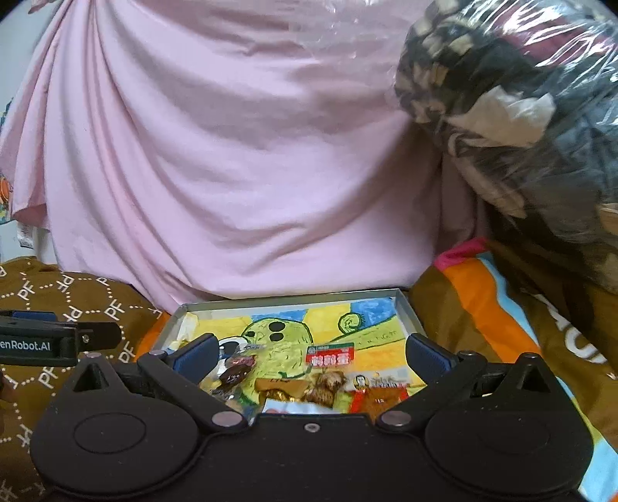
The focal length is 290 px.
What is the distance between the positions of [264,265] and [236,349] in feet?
0.472

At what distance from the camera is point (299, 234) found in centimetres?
43.3

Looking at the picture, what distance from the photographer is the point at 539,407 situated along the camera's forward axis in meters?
0.046

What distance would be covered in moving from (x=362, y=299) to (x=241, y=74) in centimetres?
36.6

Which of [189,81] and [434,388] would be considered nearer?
[434,388]

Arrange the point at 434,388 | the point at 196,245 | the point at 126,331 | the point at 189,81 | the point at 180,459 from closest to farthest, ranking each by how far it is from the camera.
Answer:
the point at 180,459, the point at 434,388, the point at 189,81, the point at 126,331, the point at 196,245

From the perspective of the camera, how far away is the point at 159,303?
0.433 m

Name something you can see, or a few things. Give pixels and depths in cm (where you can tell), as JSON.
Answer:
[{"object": "red-labelled packet", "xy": [330, 356], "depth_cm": 33.3}, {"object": "brown snack", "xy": [326, 386]}, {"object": "orange packet", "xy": [377, 390]}, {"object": "orange striped blanket", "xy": [502, 317]}]

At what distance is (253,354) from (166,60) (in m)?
0.397

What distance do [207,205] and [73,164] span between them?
0.835ft

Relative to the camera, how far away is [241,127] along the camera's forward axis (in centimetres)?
34.3

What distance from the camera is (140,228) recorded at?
0.399 m

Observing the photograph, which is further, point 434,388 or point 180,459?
point 434,388

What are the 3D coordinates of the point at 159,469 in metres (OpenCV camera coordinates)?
(-0.026, 0.035, 0.035)

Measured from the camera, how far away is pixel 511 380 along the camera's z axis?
0.062m

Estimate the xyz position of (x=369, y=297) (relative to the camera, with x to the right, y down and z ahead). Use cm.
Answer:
(8.9, 4.9, 44.3)

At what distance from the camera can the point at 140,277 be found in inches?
16.34

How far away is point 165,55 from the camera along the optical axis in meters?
0.255
